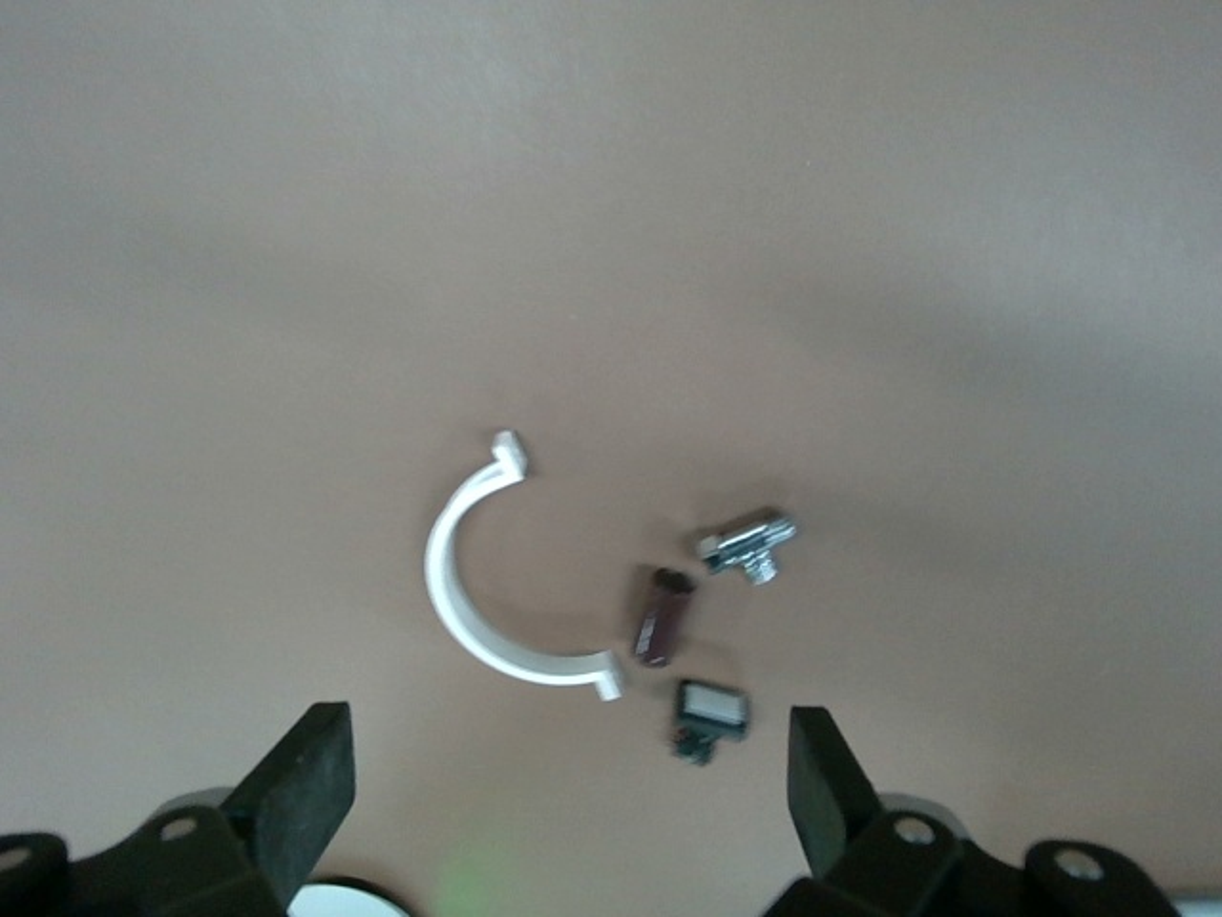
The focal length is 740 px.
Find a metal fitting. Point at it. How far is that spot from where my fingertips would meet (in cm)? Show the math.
Where the fingertips would meet: pixel (570, 746), depth ≈ 16.4 cm
Metal fitting: pixel (745, 543), depth ≈ 46.7 cm
Ahead = object depth - fingertip depth = 46.7 - 16.4 = 30.3 cm
Right of the fingertips ≈ 9.1 cm
Down from the fingertips ≈ -1.4 cm
Distance = √(ahead² + right² + down²) = √(30.3² + 9.1² + (-1.4)²) = 31.7 cm
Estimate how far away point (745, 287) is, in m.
0.424
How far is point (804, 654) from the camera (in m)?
0.512
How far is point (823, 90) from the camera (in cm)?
38.4
